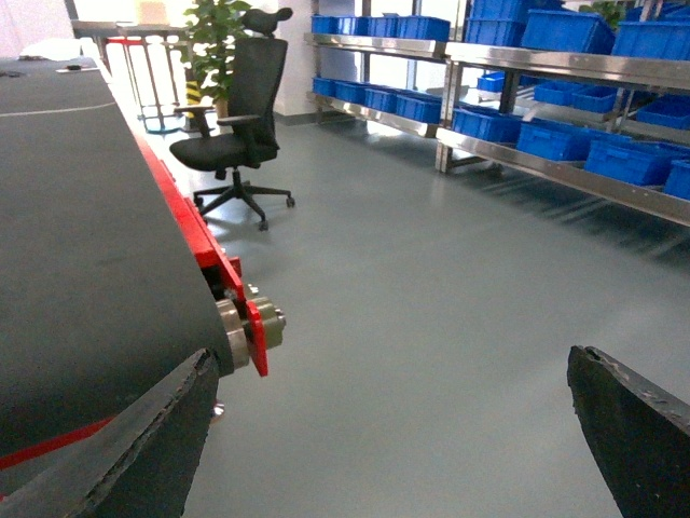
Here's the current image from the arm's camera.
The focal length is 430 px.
Query: What's the distance between the surface at (x=29, y=291) and the surface at (x=86, y=114)?
Result: Roughly 41.3 in.
Query: What's the distance between the surface at (x=666, y=501) and the surface at (x=36, y=368)?
Result: Roughly 19.2 in.
Query: What's the distance between the surface at (x=24, y=259) and the surface at (x=58, y=393)?
Result: Roughly 10.3 in.
Query: Which is closer to where the photo was taken from, the surface at (x=86, y=114) or the surface at (x=58, y=393)?
Result: The surface at (x=58, y=393).
Query: what is distance of the surface at (x=666, y=501) to the camera
Result: Roughly 2.9 in.
Query: Report the depth value at the surface at (x=29, y=291).
Result: Roughly 20.0 in.
Query: Please report the distance between the lens and the surface at (x=24, y=259).
Result: Roughly 22.5 in.
